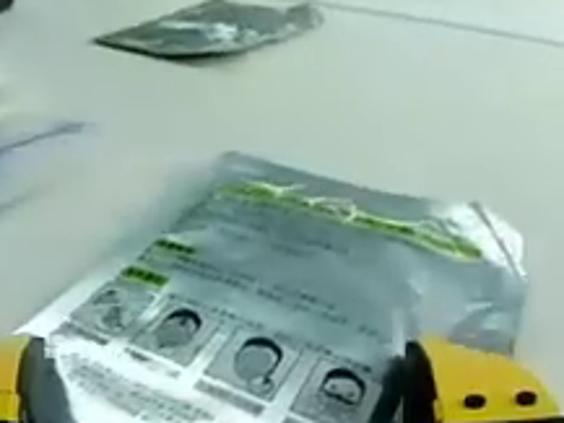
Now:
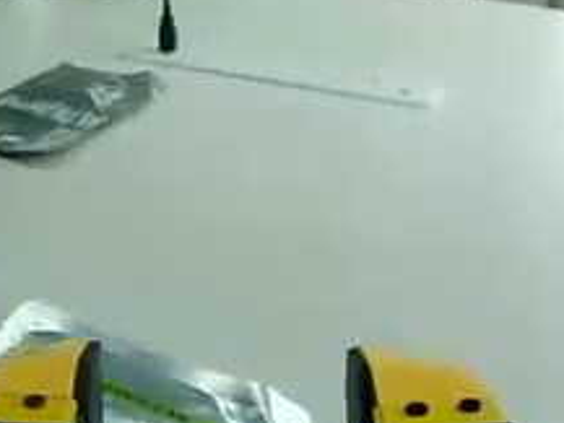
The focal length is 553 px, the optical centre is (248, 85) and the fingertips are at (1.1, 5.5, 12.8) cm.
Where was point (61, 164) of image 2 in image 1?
[227, 68]
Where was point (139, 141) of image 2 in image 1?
[299, 55]
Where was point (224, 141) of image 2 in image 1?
[385, 57]
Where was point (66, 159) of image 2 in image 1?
[232, 64]
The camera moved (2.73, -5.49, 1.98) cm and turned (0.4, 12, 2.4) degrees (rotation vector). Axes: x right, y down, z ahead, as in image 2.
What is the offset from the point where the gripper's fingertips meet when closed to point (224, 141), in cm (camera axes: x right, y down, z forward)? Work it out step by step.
In image 1: (385, 57)
Lens distortion: small
Corrected for the turn = (385, 57) rotated by (-0.4, -12, -2.4) degrees = (265, 58)
Parallax in y = 58 - 141 = -83 px
Pixels from centre = 58 - 85 = -27 px
Depth = (focal length · move down - pixels from centre · move ahead) / parallax = (553 · (-5.49) - (-27) · 1.98) / (-83) = (-3035.97 - (-53.46)) / (-83) = -2982.51 / (-83) = 35.9 cm
Right of the camera = (x - centre x) · depth / focal length = (224 - 248) · 35.9 / 553 = -1.6 cm
Down from the camera = (y - centre y) · depth / focal length = (141 - 85) · 35.9 / 553 = 3.6 cm
Offset = (right, down, depth) - fingertips = (-1.6, 3.6, 35.9) - (1.1, 5.5, 12.8) = (-2.7, -1.9, 23.1) cm
Is that point where the fingertips would close? no
